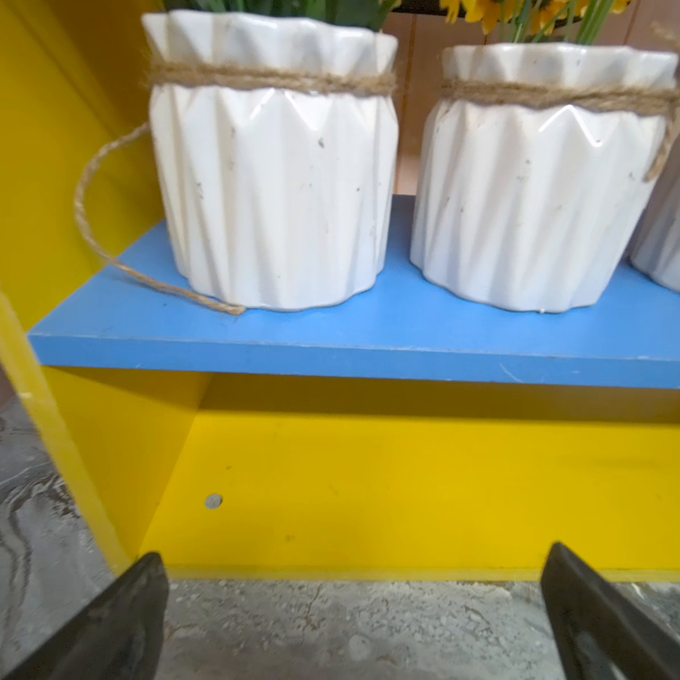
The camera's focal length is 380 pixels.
> left/right + up/down from the tool axis to the blue board seen at (408, 345)
Use inches.
Lining up the fingers on the blue board seen at (408, 345) means moving them 0.7 inches right and 1.3 inches up.
> How far is it, along the gripper's heading, from the fingertips to the blue board seen at (408, 345)? Use inches.
The approach depth from the fingertips to the blue board seen at (408, 345) is about 1.9 inches.
